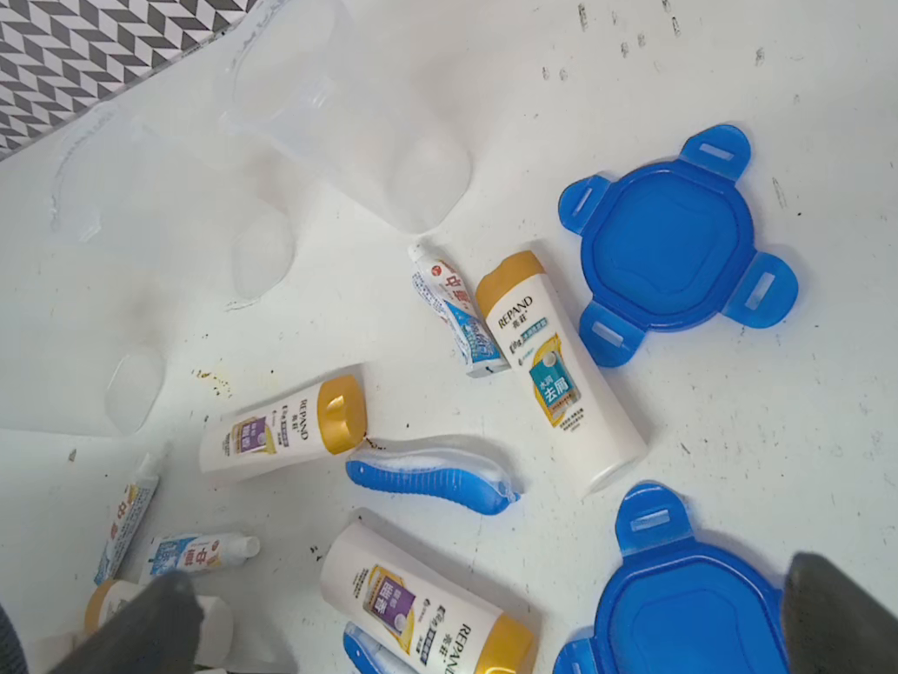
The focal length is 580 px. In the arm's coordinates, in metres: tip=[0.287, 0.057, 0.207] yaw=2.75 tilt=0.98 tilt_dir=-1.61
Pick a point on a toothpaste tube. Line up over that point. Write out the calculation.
Toothpaste tube: at (455, 307)
Going straight down, the gripper lands at: (661, 571)
Error right in the image ≈ -0.092 m
Error up in the image ≈ 0.123 m
Image right, in the arm's axes = (cos(yaw), sin(yaw)) = (cos(2.75), sin(2.75)) = (-0.924, 0.382)
Image up, in the arm's axes = (-sin(yaw), cos(yaw)) = (-0.382, -0.924)
Move = error right × image right + error up × image up = -0.092 × (-0.924, 0.382) + 0.123 × (-0.382, -0.924) = (0.038, -0.149) m
Goal = tip + move = (0.287, 0.057) + (0.038, -0.149) = (0.325, -0.092) m
Distance to move = √(0.038² + (-0.149)²) = 0.154 m
Already lined up (within 0.02 m)? 0.154 ≥ 0.02, so no
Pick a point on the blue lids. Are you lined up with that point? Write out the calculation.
Blue lids: at (673, 242)
Going straight down, the gripper lands at: (661, 571)
Error right in the image ≈ 0.026 m
Error up in the image ≈ 0.139 m
Image right, in the arm's axes = (cos(yaw), sin(yaw)) = (cos(2.75), sin(2.75)) = (-0.924, 0.382)
Image up, in the arm's axes = (-sin(yaw), cos(yaw)) = (-0.382, -0.924)
Move = error right × image right + error up × image up = 0.026 × (-0.924, 0.382) + 0.139 × (-0.382, -0.924) = (-0.077, -0.119) m
Goal = tip + move = (0.287, 0.057) + (-0.077, -0.119) = (0.210, -0.062) m
Distance to move = √((-0.077)² + (-0.119)²) = 0.142 m
Lined up (within 0.02 m)? 0.142 ≥ 0.02, so no
